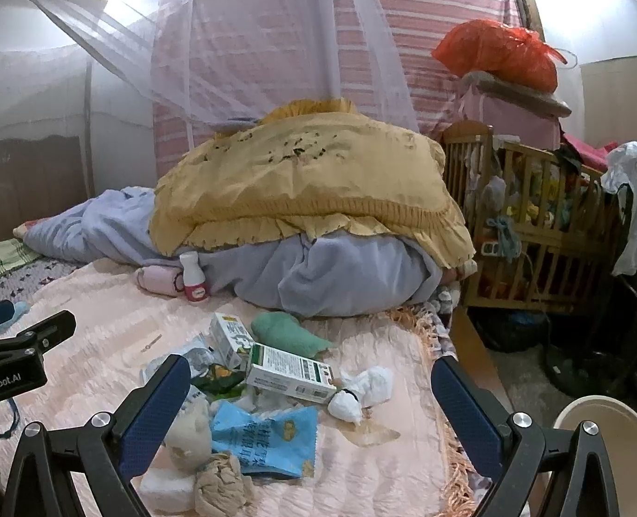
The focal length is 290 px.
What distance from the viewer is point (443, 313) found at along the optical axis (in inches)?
18.04

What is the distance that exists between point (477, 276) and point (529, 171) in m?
0.439

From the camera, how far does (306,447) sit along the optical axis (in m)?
0.234

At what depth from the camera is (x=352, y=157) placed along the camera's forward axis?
502mm

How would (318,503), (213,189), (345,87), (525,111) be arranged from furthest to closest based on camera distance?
(525,111)
(345,87)
(213,189)
(318,503)

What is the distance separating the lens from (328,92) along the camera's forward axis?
1.904ft

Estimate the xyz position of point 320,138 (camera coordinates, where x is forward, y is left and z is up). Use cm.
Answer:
(54.0, -0.5, 23.9)

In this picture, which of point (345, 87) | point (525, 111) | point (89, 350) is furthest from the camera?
point (525, 111)

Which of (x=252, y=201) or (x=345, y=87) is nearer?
(x=252, y=201)

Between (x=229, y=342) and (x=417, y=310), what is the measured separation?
0.303 meters

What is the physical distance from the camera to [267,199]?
1.633 feet

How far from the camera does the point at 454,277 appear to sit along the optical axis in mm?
523

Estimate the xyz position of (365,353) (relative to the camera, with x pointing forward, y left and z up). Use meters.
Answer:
(0.394, -0.069, -0.137)

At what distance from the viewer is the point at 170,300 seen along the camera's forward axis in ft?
1.799

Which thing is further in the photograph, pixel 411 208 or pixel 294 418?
pixel 411 208

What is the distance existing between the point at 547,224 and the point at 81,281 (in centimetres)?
155.9

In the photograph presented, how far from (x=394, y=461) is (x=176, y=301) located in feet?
1.687

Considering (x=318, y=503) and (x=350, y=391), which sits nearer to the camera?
(x=318, y=503)

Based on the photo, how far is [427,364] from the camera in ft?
1.134

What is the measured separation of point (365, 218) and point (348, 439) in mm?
330

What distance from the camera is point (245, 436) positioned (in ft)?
0.769

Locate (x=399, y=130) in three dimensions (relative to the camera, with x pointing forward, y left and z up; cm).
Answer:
(57.8, -18.1, 28.6)

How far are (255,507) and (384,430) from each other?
160mm
